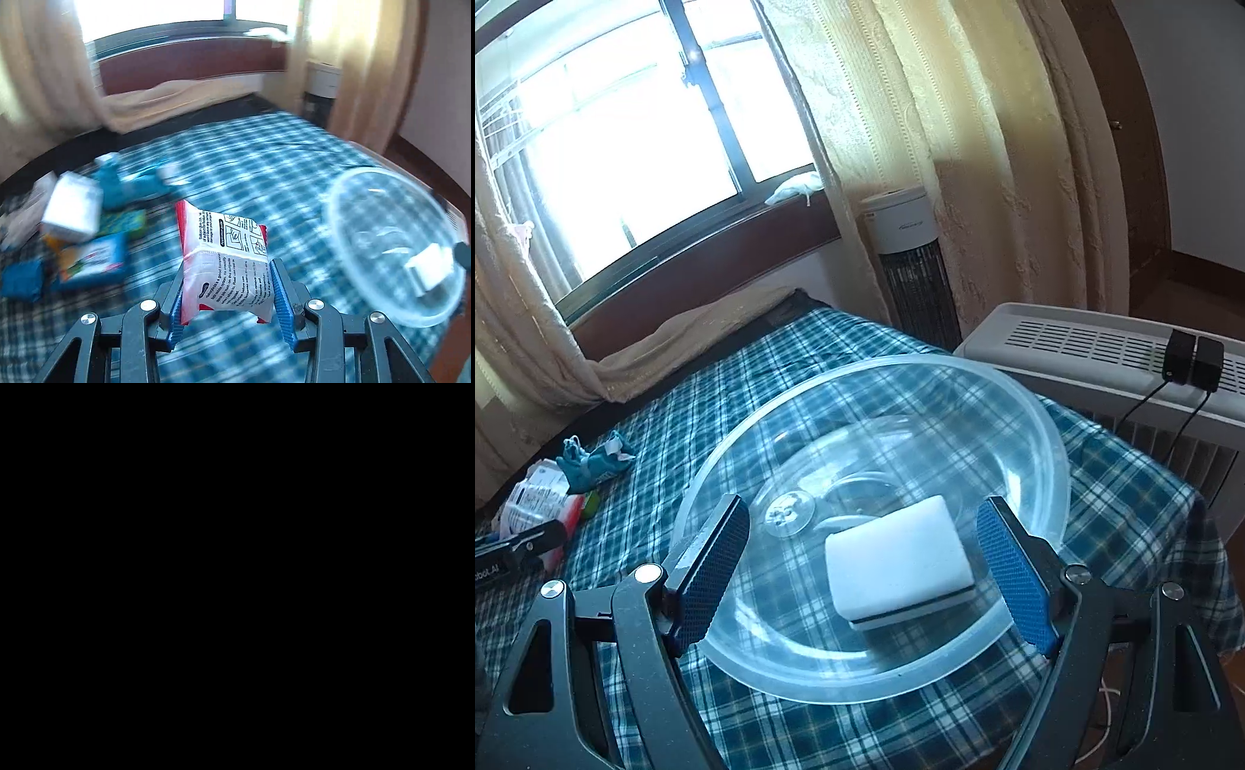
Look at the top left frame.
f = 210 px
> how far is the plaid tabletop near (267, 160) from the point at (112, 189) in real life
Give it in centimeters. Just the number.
21.9
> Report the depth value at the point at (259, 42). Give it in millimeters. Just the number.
499
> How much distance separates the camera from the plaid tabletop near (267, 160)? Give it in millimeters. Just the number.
316
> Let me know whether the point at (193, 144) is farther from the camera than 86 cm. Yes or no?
No
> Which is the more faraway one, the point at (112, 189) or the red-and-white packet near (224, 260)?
point at (112, 189)
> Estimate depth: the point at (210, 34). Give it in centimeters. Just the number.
46.4
